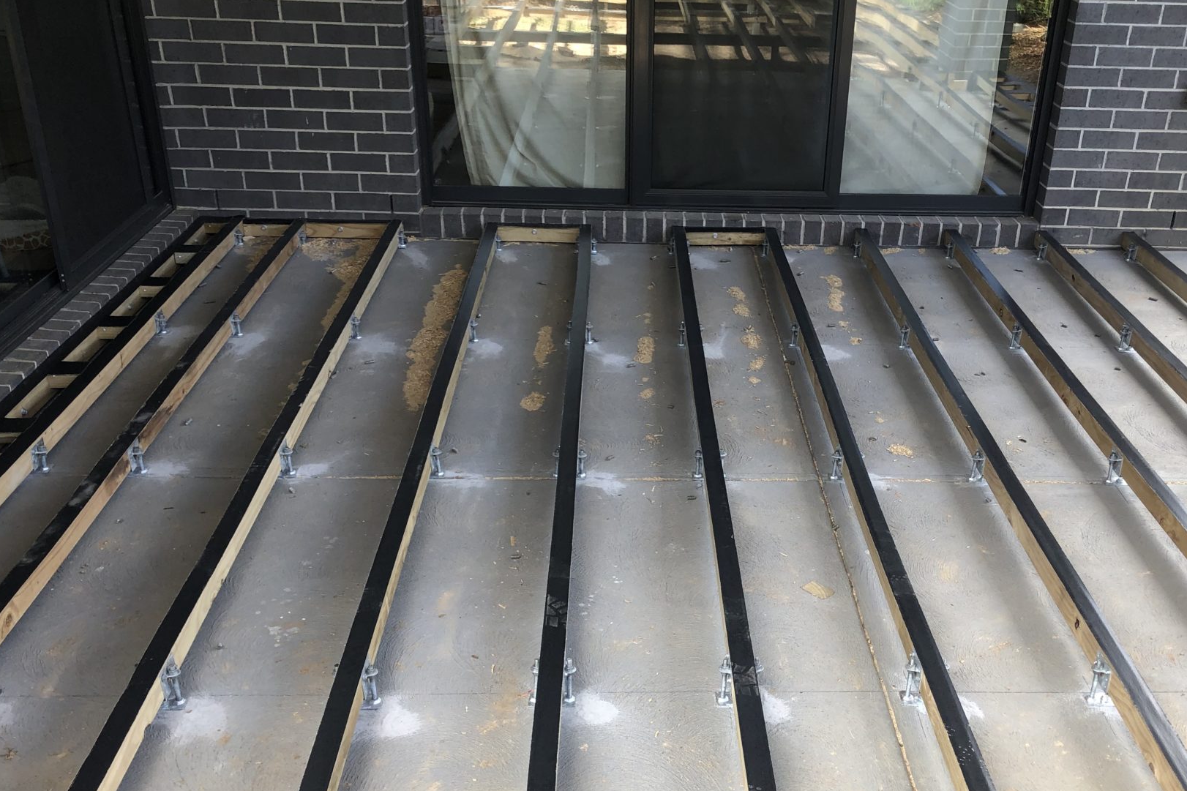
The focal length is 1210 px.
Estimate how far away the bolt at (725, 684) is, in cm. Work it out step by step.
Endpoints: (728, 655), (725, 706)
True span ≈ 10.6 cm
Span in the image = √((728 - 725)² + (706 - 655)²) = 51 px
Depth = focal length · true span / span in the image = 1210 · 10.6 / 51 = 251.5 cm
